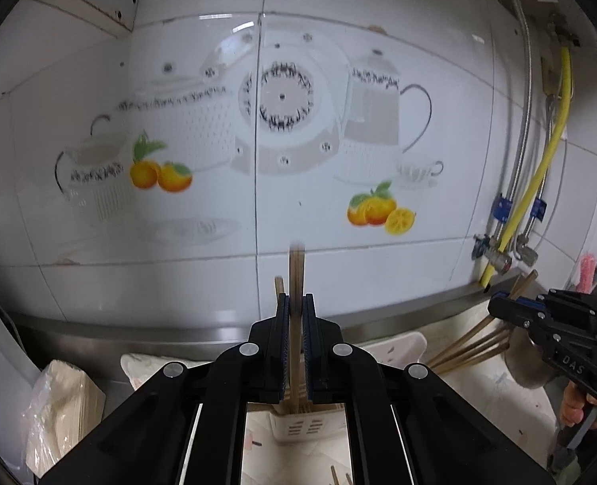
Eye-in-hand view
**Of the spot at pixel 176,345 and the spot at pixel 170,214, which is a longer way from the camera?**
spot at pixel 176,345

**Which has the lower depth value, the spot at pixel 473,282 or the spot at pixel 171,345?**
spot at pixel 171,345

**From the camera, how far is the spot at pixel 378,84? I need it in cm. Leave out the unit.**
20

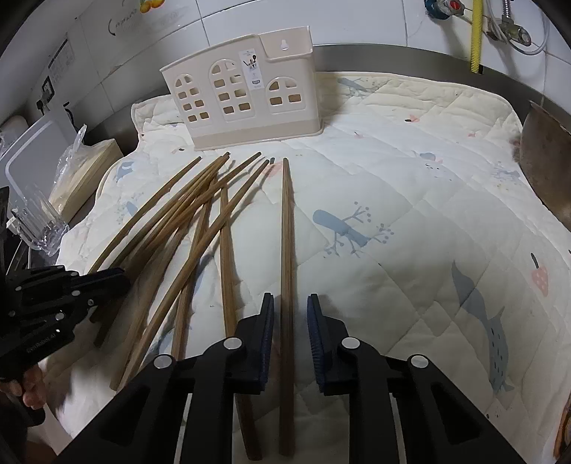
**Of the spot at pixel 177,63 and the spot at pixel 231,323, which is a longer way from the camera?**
spot at pixel 177,63

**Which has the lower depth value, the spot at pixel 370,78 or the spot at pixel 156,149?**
spot at pixel 370,78

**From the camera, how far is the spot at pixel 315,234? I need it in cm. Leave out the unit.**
16

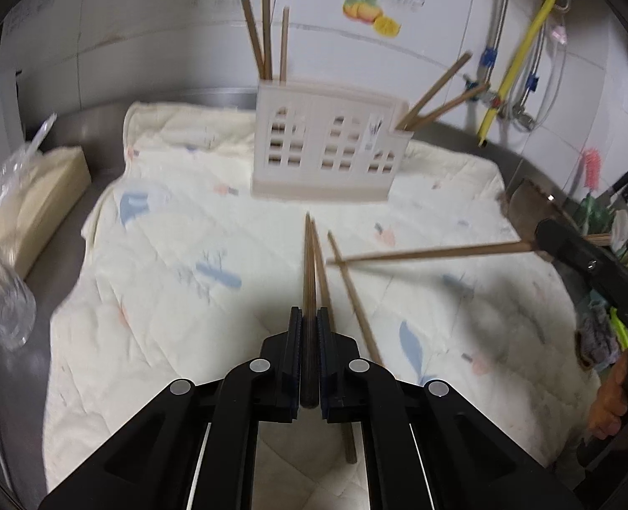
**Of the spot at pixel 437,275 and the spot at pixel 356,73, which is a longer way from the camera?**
spot at pixel 356,73

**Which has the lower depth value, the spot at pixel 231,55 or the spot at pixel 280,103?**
spot at pixel 280,103

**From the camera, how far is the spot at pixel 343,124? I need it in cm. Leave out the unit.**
25

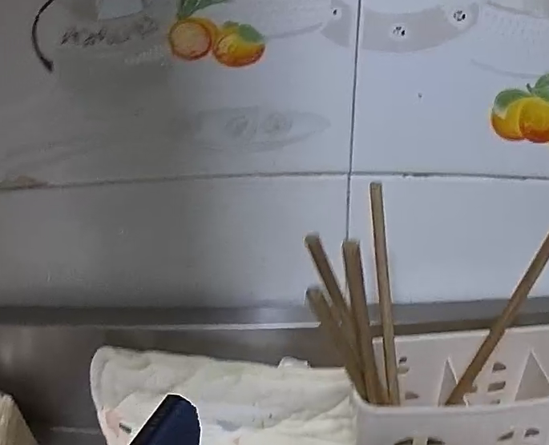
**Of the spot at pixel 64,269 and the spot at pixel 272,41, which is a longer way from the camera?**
spot at pixel 64,269

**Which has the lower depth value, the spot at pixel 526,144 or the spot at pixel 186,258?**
spot at pixel 526,144

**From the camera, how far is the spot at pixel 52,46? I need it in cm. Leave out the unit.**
31

